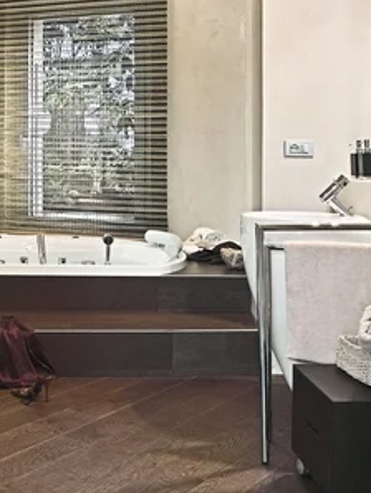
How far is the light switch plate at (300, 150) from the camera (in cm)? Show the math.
Edge pixels: (283, 149), (314, 149)
True size ≈ 16.5 cm
Size in pixels = 314 − 283 = 31 px
Focal length ≈ 820 px
Distance from the camera = focal length × true size / size in pixels = 820 × 16.5 / 31 = 436.5 cm
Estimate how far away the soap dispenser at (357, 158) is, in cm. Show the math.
Edge pixels: (356, 139), (356, 179)
True size ≈ 19.8 cm
Size in pixels = 179 − 139 = 40 px
Distance from the camera = focal length × true size / size in pixels = 820 × 19.8 / 40 = 405.9 cm
